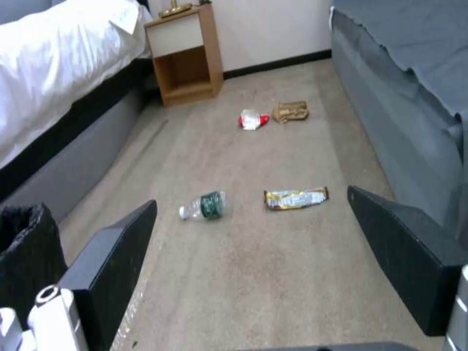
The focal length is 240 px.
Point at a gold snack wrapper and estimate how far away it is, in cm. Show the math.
Pixel: (290, 199)
Endpoints: (264, 201), (328, 196)
Apparent size = √((328 − 264)² + (201 − 196)²) = 64 px
Real size ≈ 20.1 cm
Distance from the camera = focal length × real size / apparent size = 240 × 20.1 / 64 = 75.4 cm
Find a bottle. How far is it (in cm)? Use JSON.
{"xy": [208, 206], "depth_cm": 77.2}
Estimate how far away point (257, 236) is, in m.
0.710
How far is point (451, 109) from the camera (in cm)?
38.4
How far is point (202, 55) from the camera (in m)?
1.863
